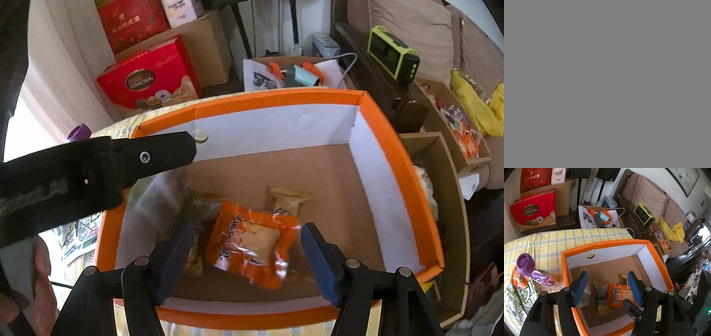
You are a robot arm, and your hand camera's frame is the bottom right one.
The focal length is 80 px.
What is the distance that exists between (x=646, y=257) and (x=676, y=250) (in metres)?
1.017

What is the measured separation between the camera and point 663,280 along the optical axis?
0.195 m

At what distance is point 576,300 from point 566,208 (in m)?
0.616

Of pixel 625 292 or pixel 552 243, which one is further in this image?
pixel 552 243

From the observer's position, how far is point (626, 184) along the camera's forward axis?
68.5cm

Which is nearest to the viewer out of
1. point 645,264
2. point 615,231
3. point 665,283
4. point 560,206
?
point 665,283

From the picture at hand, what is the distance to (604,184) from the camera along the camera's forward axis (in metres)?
0.705

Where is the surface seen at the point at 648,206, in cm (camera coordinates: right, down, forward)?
(41.3, -46.8, 68.1)

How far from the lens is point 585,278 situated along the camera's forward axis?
0.309ft

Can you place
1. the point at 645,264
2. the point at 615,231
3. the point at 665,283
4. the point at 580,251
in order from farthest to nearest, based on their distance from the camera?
the point at 615,231, the point at 645,264, the point at 665,283, the point at 580,251

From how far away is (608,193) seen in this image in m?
0.821

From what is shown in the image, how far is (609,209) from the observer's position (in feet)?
2.194

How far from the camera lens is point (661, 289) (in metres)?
0.203

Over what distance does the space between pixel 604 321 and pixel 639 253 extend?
0.243m

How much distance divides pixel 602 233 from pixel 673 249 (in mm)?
1033

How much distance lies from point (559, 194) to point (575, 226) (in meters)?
0.266

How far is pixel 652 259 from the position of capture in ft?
0.769

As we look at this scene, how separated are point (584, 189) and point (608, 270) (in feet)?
2.812

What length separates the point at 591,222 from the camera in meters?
0.564

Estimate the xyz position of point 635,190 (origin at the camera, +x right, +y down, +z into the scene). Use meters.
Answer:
(0.277, -0.607, 0.620)

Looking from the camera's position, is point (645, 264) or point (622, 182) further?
point (622, 182)

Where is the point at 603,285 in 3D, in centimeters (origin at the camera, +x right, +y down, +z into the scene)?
(-0.8, 8.0, 18.8)

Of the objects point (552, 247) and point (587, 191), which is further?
point (587, 191)
